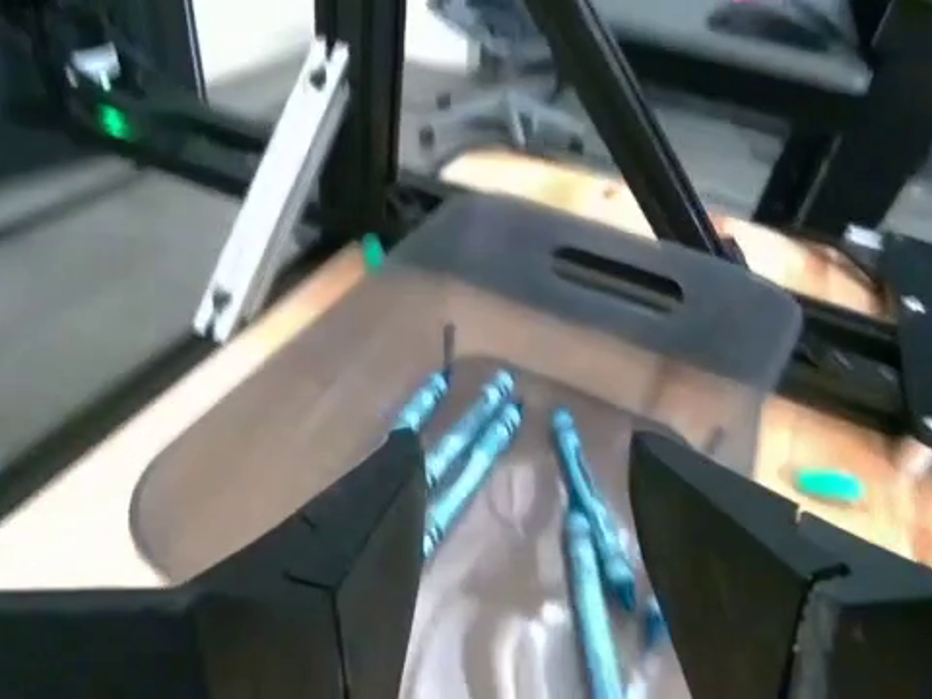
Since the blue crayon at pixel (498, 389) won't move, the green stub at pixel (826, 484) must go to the left in the image to meet it.
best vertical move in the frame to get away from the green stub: up
